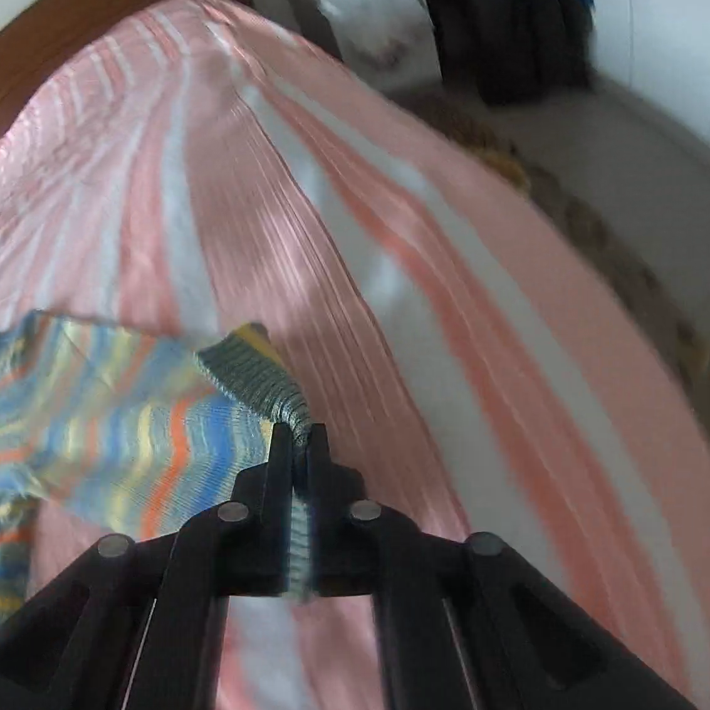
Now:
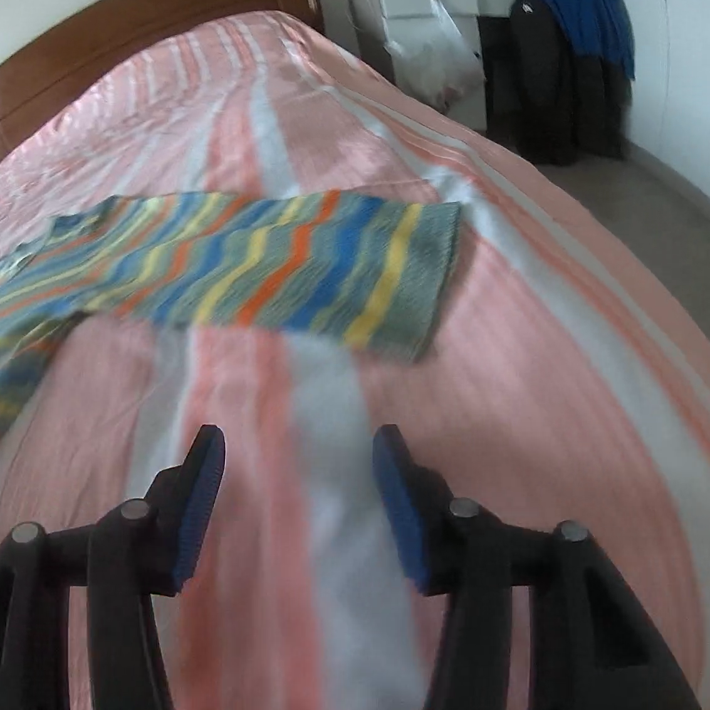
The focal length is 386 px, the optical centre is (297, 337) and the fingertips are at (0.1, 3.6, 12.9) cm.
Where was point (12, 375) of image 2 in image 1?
[5, 568]
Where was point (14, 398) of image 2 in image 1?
[14, 591]
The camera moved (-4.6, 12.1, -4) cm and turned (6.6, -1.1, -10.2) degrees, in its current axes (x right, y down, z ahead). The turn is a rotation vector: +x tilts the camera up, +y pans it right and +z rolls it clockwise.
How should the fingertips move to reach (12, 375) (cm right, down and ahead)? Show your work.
In image 1: (5, 568)
Lens distortion: too large to triangulate
Estimated depth ≈ 20.7 cm
Right of the camera ≈ -19.1 cm
Down from the camera ≈ 2.6 cm
From the fingertips = (right, down, depth) - fingertips = (-19.1, 2.6, 20.7) - (0.1, 3.6, 12.9) = (-19.2, -1.0, 7.8) cm
Between the fingers? no
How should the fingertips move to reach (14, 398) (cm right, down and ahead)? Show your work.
In image 1: (14, 591)
Lens distortion: too large to triangulate
Estimated depth ≈ 19.7 cm
Right of the camera ≈ -18.1 cm
Down from the camera ≈ 3.9 cm
From the fingertips = (right, down, depth) - fingertips = (-18.1, 3.9, 19.7) - (0.1, 3.6, 12.9) = (-18.2, 0.3, 6.8) cm
Between the fingers? no
